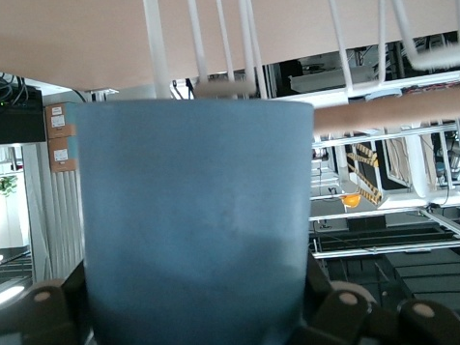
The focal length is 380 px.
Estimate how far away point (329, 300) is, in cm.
10.8
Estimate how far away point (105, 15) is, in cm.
44.6
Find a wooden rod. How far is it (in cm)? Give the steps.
Position in the image: (426, 103)
Endpoints: (421, 93), (425, 120)
Span in the image = sqrt((425 - 421)**2 + (120 - 93)**2) = 27 px
Physical span ~ 1.2 cm
Distance from the camera = focal length * physical span / span in the image = 380 * 1.2 / 27 = 16.9 cm
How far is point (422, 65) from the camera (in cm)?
12.9
